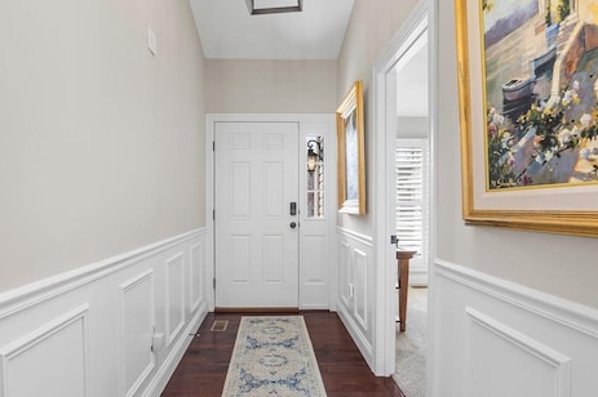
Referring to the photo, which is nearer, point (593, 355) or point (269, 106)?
point (593, 355)

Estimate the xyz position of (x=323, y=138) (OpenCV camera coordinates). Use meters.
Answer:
(0.24, -0.61, 3.86)

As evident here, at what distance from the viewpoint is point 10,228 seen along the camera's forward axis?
0.89 m

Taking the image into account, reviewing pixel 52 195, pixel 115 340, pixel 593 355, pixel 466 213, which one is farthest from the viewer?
pixel 115 340

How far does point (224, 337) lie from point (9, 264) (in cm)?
231

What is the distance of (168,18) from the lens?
2402 millimetres

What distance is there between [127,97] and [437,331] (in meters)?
1.70

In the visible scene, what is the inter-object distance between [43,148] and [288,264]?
2.94 metres

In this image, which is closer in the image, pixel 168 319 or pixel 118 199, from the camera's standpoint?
pixel 118 199

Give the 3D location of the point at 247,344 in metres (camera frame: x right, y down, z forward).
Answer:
(-0.41, 1.14, 2.81)

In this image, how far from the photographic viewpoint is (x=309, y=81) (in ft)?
12.6

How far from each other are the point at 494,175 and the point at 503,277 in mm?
304

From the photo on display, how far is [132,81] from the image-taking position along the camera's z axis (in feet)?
5.69

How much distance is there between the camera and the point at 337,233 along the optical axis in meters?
3.69

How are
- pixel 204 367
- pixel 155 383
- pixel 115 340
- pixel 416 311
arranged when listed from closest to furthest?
pixel 115 340 → pixel 155 383 → pixel 204 367 → pixel 416 311

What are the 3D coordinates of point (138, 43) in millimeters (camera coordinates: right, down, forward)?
(-803, -774, 1822)

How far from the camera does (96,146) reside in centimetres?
137

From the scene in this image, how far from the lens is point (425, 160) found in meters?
5.15

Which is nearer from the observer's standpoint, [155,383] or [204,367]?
[155,383]

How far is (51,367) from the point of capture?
1061mm

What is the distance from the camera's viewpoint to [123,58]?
1.62m

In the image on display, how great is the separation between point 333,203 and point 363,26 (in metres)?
1.69

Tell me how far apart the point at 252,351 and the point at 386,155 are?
5.56 ft
